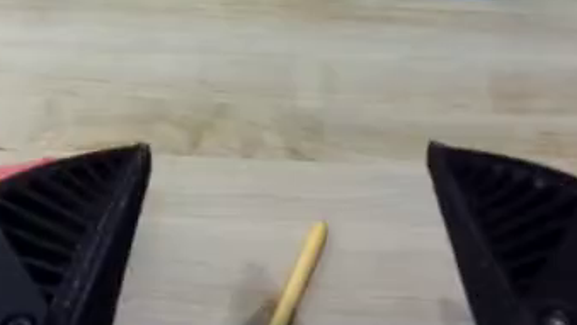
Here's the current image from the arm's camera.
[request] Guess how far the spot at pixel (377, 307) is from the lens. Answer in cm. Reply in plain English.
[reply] Along the camera's viewing axis, the spot at pixel (377, 307) is 39.0 cm out.
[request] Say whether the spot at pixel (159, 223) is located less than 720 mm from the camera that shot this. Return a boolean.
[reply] True
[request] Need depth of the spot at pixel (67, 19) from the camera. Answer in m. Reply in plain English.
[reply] Along the camera's viewing axis, the spot at pixel (67, 19) is 0.502 m out.
